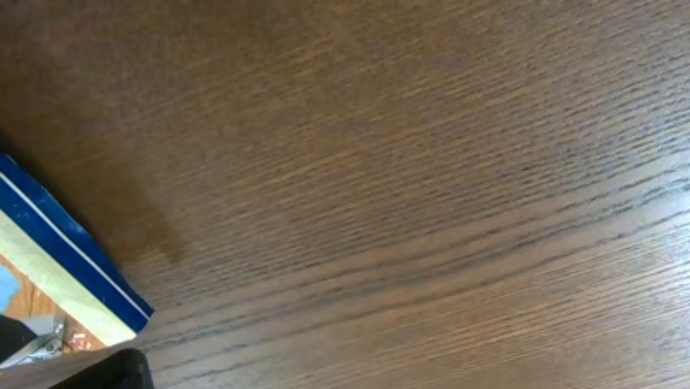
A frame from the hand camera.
Range to the spot at pixel x=121, y=197 in millimeters? A rough figure will do. Just the number. 221
Can you tell how far the spot at pixel x=222, y=384 is from the camera in millimeters? A rough figure will do. Just the number. 253
What is the distance between the spot at pixel x=18, y=172 and the spot at pixel x=121, y=197, measured point to point in millimeters? A rough figure will do. Just the number. 33
